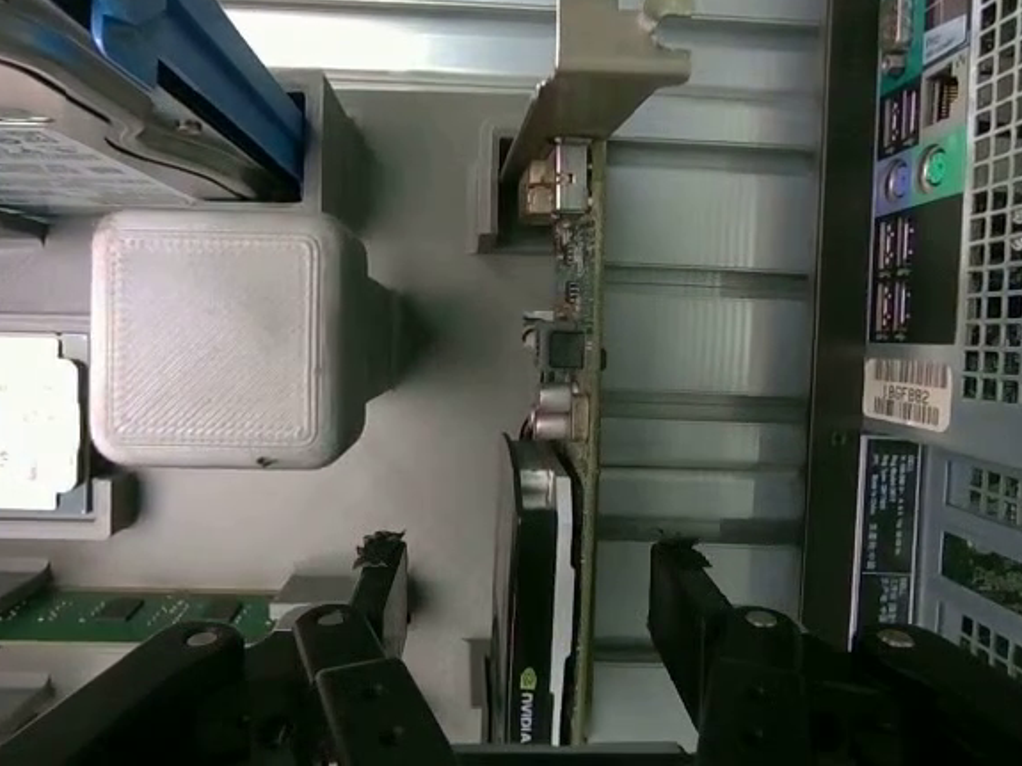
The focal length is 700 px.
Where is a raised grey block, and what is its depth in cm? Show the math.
Pixel: (215, 342)
Endpoints: (240, 210), (240, 468)
Apparent size = 468 - 210 = 258 px
Actual size: about 2.8 cm
Depth = focal length * actual size / apparent size = 700 * 2.8 / 258 = 7.6 cm
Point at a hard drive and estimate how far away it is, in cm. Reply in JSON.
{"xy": [31, 144], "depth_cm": 12.4}
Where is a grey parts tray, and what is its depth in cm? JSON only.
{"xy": [420, 500], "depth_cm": 21.9}
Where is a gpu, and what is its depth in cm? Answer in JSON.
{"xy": [574, 342], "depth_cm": 14.6}
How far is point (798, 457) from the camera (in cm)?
22.4
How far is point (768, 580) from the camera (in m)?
0.23
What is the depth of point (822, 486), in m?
0.21
